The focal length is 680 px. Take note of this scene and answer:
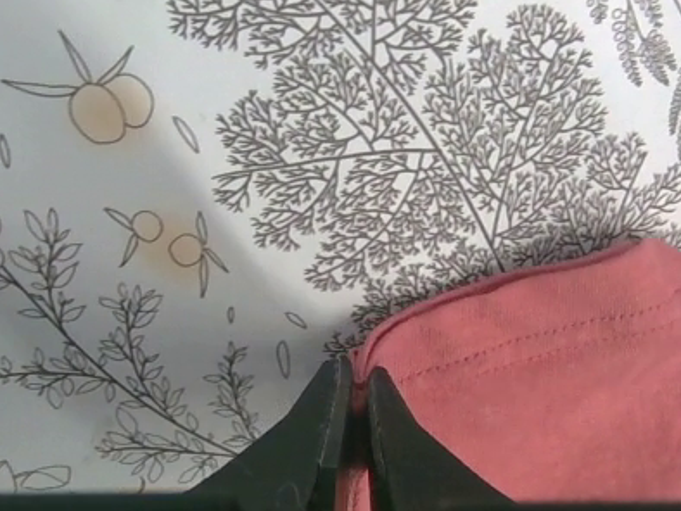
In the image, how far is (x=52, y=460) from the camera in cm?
14.3

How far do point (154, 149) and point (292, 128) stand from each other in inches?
1.06

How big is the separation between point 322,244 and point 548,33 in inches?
2.60

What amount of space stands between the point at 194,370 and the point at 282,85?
62 mm

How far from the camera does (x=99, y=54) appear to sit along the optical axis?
0.124 metres

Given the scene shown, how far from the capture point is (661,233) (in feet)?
0.555

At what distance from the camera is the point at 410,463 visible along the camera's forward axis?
88 millimetres

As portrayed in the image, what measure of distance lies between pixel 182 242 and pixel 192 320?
0.055 feet

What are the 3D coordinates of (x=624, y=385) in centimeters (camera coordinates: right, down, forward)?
(7.2, 3.3, 16.6)

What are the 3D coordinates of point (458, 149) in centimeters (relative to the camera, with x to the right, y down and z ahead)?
(2.6, -2.3, 14.8)

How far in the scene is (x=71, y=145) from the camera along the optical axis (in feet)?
0.417

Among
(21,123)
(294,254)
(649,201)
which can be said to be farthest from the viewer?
(649,201)

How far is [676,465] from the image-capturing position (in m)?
0.175

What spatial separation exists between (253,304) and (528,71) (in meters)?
0.077

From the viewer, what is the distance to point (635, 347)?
0.164 m

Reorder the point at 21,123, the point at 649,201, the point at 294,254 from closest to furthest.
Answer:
the point at 21,123 → the point at 294,254 → the point at 649,201

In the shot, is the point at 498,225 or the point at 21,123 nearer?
the point at 21,123

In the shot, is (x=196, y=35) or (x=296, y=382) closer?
(x=196, y=35)

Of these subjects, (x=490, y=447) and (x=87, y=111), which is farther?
(x=490, y=447)

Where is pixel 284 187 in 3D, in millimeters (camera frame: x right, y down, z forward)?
(-11, -14, 140)

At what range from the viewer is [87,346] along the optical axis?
0.138 metres

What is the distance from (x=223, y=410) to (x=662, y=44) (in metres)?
0.129

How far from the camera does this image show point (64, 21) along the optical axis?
121 millimetres
